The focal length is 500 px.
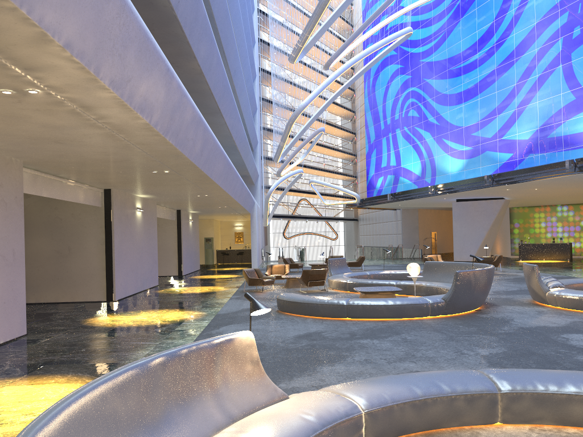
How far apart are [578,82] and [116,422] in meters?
24.9

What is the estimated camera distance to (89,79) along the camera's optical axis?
205 inches

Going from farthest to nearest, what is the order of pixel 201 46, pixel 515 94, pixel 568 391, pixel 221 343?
1. pixel 515 94
2. pixel 201 46
3. pixel 568 391
4. pixel 221 343

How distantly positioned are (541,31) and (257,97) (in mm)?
20965

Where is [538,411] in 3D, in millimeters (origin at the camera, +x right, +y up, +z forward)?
(2187, -1557, 4462)

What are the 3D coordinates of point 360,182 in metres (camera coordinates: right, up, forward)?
(8.07, 6.23, 58.84)

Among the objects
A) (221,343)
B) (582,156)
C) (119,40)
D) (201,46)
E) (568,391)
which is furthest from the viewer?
(582,156)

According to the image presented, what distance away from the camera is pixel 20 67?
4.80 meters

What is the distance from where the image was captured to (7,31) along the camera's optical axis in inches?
157

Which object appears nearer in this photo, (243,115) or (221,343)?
(221,343)

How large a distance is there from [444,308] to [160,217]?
15.5 metres

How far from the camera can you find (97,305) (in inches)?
573

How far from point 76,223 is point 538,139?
826 inches

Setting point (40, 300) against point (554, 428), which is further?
point (40, 300)

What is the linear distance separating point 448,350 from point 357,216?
56.7 meters

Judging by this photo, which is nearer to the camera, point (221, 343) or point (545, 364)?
point (221, 343)

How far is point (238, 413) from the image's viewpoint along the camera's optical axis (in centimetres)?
386

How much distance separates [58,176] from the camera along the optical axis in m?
12.4

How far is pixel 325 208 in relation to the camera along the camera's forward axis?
53797 mm

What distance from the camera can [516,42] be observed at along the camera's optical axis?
25592mm

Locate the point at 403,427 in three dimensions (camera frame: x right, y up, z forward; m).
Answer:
(0.95, -1.63, 4.29)

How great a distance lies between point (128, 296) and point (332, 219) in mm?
39627

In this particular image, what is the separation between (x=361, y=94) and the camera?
5760 cm
